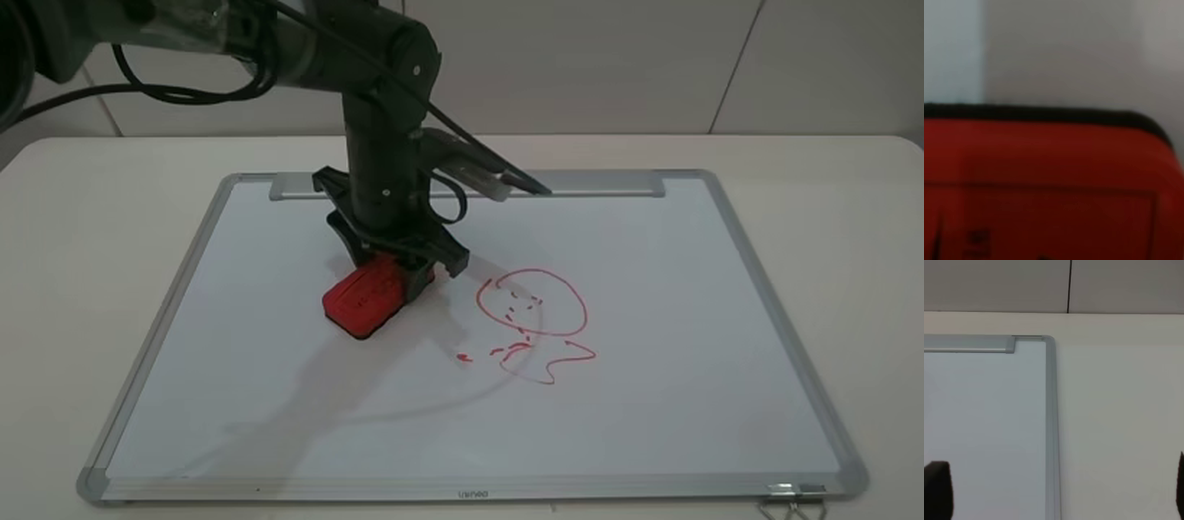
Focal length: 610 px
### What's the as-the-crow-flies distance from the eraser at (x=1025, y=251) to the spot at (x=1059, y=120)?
2.5 cm.

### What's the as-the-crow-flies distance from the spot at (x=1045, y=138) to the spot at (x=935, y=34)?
2.7 cm.

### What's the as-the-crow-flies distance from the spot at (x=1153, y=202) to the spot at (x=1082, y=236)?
1.2 cm.

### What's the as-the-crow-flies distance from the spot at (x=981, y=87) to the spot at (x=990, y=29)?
1.1 cm.

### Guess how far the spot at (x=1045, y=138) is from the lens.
9.8 cm.

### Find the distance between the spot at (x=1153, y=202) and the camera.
9.7 cm.

